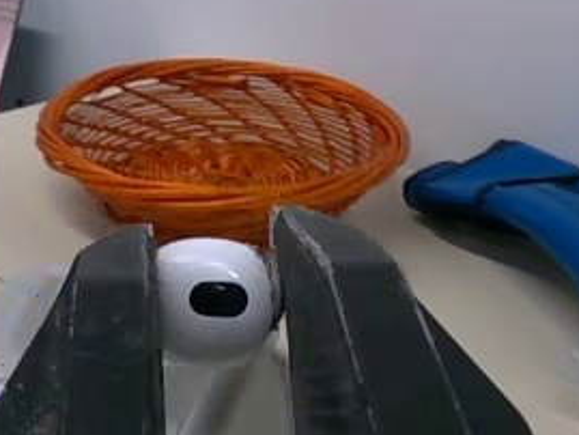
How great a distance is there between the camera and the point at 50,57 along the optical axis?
102.7cm

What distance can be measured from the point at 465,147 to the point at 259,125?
6.72 inches

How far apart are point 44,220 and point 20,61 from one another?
0.541m

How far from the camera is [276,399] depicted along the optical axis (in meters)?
0.098

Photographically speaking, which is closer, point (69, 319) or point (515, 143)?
point (69, 319)

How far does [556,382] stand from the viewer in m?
0.521

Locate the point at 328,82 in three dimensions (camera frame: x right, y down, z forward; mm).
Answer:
(30, -113, 712)

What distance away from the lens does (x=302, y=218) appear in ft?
0.343

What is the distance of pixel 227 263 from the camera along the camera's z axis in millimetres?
99

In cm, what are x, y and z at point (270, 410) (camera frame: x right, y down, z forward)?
(-0.3, 2.2, 9.9)

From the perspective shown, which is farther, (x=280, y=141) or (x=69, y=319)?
(x=280, y=141)

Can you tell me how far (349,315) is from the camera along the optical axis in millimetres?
77

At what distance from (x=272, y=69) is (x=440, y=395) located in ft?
2.229

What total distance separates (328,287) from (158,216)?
1.549 ft

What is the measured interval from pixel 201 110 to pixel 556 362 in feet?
1.162

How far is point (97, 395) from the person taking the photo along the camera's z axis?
6.5 centimetres

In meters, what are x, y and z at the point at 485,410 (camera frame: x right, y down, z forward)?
(0.015, 0.015, 0.070)

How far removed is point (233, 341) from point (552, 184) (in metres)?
0.557

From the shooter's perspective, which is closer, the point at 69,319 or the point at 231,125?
the point at 69,319

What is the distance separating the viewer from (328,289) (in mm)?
82

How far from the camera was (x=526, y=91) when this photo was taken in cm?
67.3
